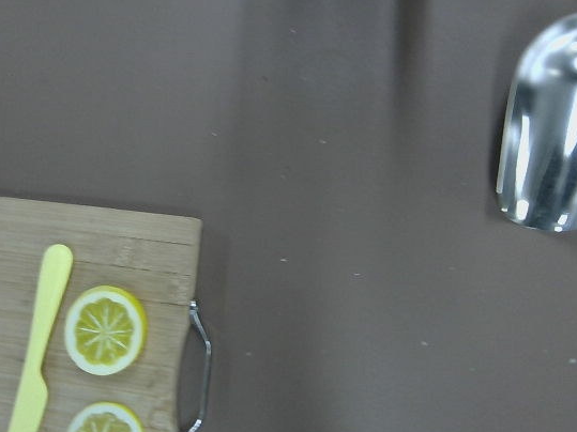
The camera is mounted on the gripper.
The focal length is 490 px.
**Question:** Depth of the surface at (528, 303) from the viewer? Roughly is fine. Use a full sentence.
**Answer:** From the viewpoint of this photo, the surface at (528, 303) is 36 centimeters away.

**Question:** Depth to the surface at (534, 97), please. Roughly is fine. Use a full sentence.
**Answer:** The scene depth at the surface at (534, 97) is 34 centimeters.

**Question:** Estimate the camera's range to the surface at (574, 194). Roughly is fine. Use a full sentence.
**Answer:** The camera is separated from the surface at (574, 194) by 34 centimeters.

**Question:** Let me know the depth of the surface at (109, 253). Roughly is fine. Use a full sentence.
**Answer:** The depth of the surface at (109, 253) is 37 centimeters.

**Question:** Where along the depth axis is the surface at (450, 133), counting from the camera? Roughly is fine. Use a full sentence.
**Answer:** Looking through the camera, the surface at (450, 133) is about 37 centimeters away.

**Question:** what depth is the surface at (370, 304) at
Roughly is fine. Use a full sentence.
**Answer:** The surface at (370, 304) is at a depth of 37 centimeters.

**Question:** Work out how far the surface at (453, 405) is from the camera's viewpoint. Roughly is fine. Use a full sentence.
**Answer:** The depth of the surface at (453, 405) is 36 centimeters.

